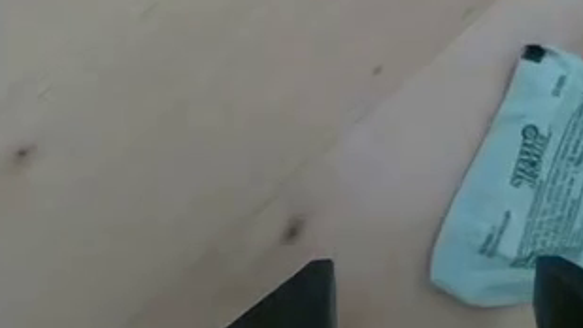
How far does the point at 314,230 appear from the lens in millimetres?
109

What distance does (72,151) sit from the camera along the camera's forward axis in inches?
4.31

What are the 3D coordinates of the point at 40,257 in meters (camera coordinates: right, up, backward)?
(-0.040, -0.015, -0.106)

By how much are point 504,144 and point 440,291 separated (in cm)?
3.1

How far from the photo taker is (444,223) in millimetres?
110

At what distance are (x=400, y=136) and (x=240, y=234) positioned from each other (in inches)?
1.36

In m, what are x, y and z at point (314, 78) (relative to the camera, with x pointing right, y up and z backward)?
(0.005, 0.016, -0.115)

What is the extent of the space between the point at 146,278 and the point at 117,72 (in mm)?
36

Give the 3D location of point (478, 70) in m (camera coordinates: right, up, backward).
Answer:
(0.037, 0.019, -0.118)

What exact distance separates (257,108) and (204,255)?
28 mm

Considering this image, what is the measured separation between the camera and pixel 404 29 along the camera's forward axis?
11.9cm

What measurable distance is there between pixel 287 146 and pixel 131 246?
0.032 metres

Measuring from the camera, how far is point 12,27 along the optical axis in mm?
113

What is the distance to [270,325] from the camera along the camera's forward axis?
7.9cm

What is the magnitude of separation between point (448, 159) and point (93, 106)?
0.211 ft

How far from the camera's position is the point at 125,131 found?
0.363ft

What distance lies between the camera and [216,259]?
4.22 inches

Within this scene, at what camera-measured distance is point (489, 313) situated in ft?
0.355
